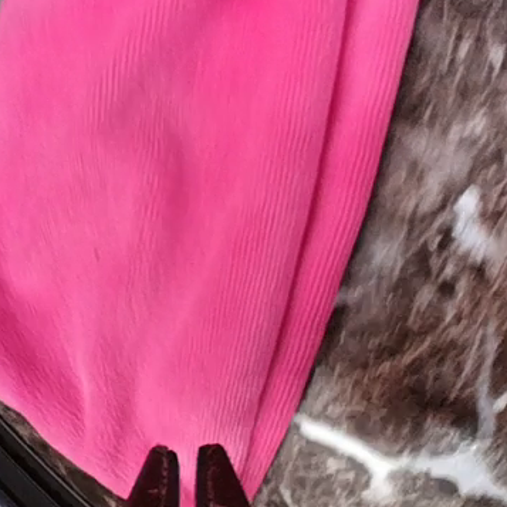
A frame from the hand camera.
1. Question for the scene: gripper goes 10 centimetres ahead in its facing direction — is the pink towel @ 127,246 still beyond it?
no
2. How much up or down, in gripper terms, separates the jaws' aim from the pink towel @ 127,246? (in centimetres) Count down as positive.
-1.5
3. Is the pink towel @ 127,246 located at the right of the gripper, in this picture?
no
